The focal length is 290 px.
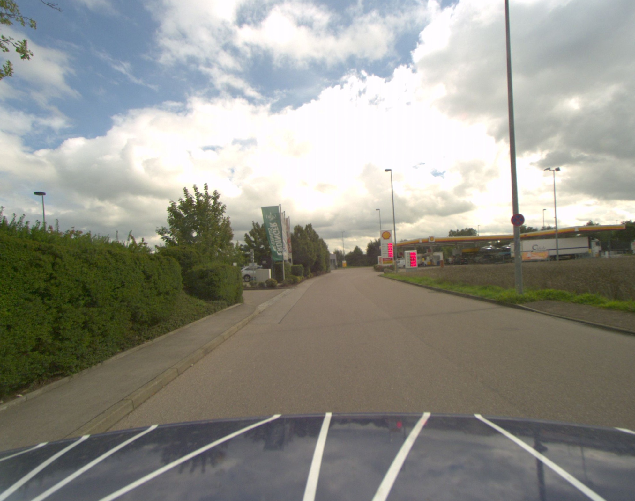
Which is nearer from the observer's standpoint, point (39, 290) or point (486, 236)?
point (39, 290)

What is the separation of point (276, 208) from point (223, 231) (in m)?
4.58

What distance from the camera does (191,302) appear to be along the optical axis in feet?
28.4

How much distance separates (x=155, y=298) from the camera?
5.74 metres

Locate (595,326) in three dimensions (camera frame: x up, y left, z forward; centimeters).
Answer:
(-171, -629, 620)

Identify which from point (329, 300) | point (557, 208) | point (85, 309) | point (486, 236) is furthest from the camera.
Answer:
point (486, 236)

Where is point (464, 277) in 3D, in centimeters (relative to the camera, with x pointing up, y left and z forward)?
(-158, -845, 1626)

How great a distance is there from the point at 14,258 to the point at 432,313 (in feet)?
30.0

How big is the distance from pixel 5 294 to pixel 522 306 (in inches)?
437

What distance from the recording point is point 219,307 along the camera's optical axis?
9.41m

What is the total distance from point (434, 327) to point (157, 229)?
20.6 m

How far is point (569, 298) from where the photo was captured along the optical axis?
322 inches

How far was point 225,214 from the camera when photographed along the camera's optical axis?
73.0ft

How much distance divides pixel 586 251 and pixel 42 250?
68.7 metres

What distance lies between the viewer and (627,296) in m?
7.10

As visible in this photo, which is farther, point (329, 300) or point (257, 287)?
point (257, 287)

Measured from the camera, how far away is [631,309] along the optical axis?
6.43 m

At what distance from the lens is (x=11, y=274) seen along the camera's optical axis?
3.16 meters

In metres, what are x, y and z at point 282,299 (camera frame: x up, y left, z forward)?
(-2.48, 1.74, 14.45)

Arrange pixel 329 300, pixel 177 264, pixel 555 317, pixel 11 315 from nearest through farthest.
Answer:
pixel 11 315, pixel 555 317, pixel 177 264, pixel 329 300

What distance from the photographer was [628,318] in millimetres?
6202

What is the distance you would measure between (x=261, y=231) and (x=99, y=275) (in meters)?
29.8

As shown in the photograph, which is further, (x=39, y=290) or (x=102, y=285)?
(x=102, y=285)
